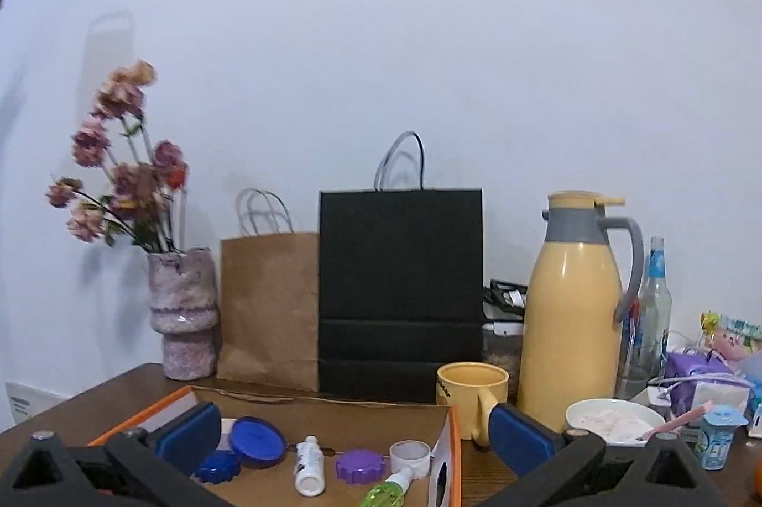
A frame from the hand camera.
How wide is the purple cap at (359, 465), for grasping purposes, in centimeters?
5.1 centimeters
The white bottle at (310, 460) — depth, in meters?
0.400 meters
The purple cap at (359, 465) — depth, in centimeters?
41.0 centimeters
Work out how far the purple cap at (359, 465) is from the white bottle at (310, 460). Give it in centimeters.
5.2 centimeters
